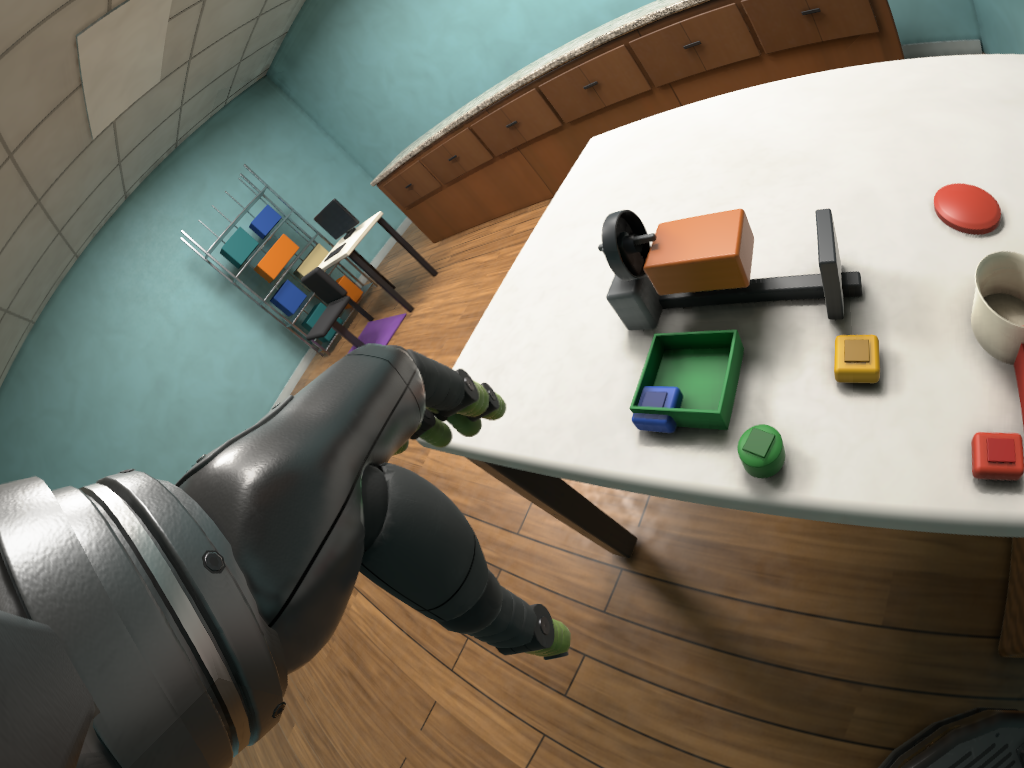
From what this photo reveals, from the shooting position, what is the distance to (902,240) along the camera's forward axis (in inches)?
14.34

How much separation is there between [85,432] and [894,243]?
5.465m

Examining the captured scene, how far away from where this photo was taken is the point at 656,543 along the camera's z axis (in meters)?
1.159

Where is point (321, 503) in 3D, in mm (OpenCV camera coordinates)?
(-37, 23, 76)

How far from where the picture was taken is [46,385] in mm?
2548

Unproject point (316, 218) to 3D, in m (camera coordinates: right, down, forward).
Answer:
(-1.710, -1.448, 3.351)

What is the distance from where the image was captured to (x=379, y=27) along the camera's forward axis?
3039 millimetres

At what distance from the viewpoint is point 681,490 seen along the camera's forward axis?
0.415 metres

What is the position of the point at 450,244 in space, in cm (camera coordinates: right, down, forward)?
(-57.0, -129.4, 386.3)

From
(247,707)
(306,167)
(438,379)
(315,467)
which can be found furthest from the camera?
(306,167)

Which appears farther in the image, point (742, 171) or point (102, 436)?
point (102, 436)

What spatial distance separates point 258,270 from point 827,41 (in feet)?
15.970

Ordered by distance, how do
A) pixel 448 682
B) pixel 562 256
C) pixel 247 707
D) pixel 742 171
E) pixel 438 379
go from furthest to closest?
pixel 448 682, pixel 562 256, pixel 742 171, pixel 438 379, pixel 247 707

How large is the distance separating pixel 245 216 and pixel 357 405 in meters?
5.326

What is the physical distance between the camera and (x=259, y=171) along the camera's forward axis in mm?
4105

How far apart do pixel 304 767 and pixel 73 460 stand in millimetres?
3918

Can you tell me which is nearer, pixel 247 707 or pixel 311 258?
pixel 247 707

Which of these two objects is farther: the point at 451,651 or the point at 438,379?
the point at 451,651

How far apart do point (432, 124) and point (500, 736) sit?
4935mm

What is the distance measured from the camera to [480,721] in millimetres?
1099

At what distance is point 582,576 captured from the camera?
1.241 meters

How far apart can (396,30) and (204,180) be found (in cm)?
266.2

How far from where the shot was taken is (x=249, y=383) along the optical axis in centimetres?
422.3
